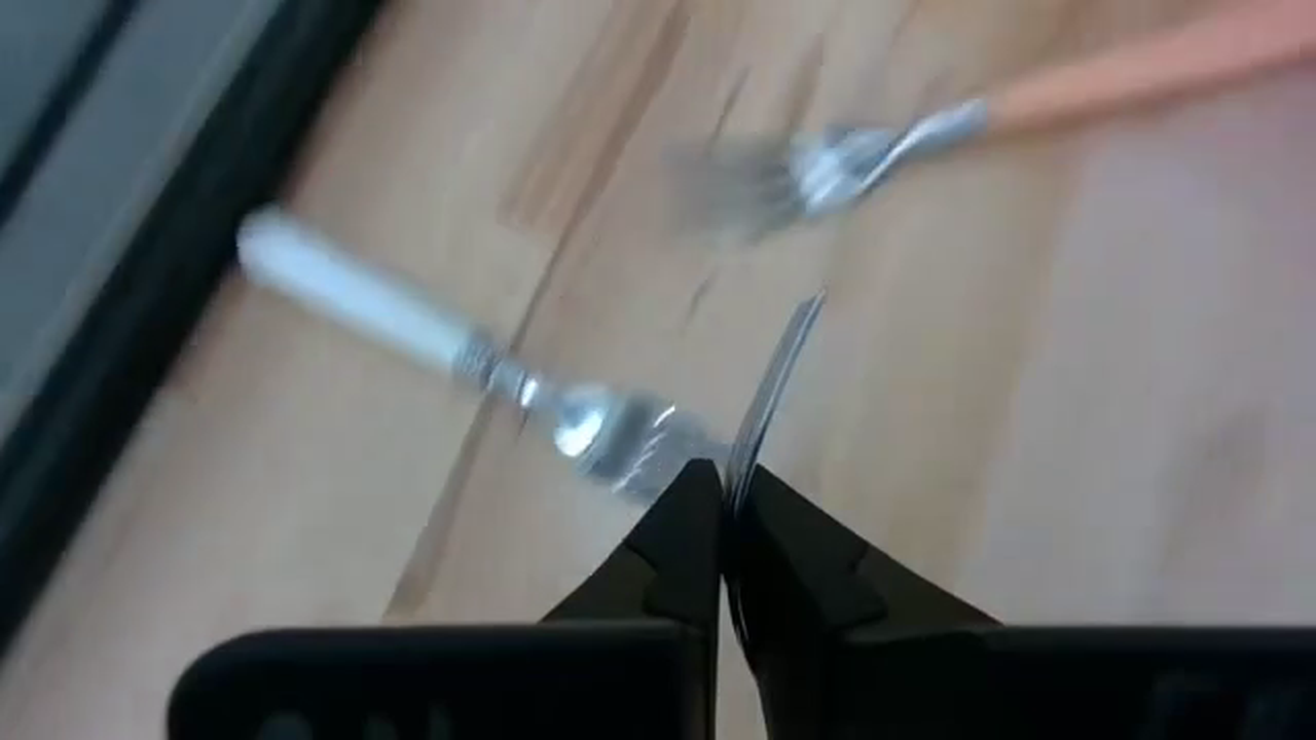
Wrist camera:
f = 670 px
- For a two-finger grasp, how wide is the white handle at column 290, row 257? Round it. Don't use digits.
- Two centimetres.
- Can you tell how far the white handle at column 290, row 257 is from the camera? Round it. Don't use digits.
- Twenty centimetres.
